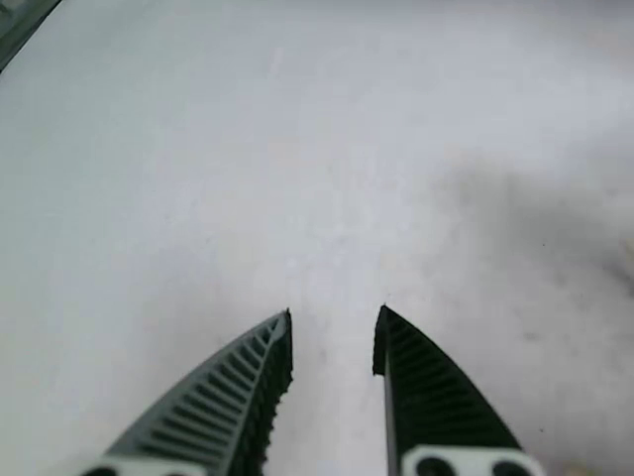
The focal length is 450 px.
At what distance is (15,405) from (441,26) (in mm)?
353

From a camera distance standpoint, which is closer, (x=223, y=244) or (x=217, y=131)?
(x=223, y=244)

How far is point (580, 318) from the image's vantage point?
0.191 m

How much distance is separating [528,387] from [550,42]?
0.223 metres

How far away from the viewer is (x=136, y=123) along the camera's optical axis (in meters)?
0.340

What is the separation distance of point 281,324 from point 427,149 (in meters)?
0.175

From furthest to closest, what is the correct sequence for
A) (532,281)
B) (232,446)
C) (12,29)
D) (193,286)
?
(12,29)
(193,286)
(532,281)
(232,446)

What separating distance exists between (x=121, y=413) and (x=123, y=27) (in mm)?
370

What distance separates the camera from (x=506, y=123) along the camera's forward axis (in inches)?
10.16

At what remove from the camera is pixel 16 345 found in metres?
0.252

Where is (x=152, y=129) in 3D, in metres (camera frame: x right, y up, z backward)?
(-0.123, 0.081, -0.332)

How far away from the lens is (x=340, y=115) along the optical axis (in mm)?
294

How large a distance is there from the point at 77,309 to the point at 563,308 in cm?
25.0

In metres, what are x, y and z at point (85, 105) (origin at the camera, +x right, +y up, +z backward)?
(-0.191, 0.110, -0.370)

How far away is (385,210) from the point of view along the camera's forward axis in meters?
0.244

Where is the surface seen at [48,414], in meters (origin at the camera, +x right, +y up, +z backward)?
(-0.135, -0.087, -0.224)

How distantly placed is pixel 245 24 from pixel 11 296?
274mm

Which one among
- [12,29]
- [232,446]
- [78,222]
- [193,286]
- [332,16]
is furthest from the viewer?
[12,29]

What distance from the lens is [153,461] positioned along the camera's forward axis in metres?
0.073

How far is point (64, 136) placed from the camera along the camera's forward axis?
352 millimetres

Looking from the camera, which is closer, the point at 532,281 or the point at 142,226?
the point at 532,281

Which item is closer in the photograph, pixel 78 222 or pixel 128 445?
pixel 128 445

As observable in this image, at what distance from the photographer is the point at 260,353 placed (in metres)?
0.112
